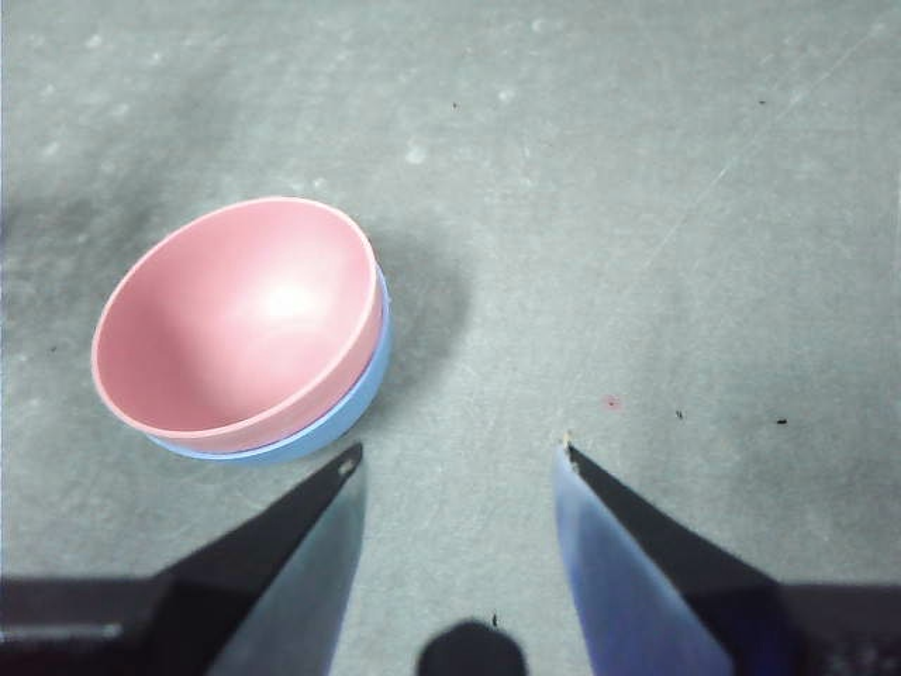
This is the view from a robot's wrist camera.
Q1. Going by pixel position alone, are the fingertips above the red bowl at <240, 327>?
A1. No.

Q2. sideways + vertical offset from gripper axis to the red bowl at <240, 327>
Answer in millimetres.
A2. Go 138 millimetres left and 65 millimetres down.

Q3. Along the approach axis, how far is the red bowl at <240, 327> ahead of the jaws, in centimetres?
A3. Around 26.6 centimetres to go.

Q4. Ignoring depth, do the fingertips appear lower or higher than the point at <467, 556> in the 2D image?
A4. The fingertips are higher in the 2D image.

